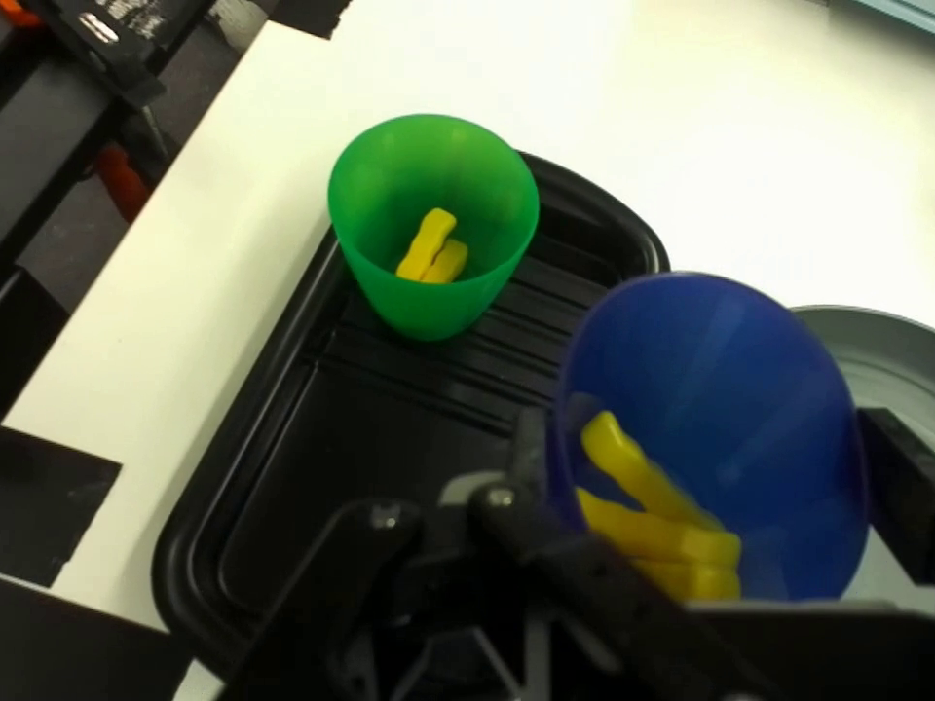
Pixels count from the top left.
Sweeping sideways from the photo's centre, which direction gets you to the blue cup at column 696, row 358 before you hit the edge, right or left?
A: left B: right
B
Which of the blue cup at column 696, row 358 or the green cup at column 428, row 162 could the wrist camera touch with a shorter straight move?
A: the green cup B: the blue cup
B
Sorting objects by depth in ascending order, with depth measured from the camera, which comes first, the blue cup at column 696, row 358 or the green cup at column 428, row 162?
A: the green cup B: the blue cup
B
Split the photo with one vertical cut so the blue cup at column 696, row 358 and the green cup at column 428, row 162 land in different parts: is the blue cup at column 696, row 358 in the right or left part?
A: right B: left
A
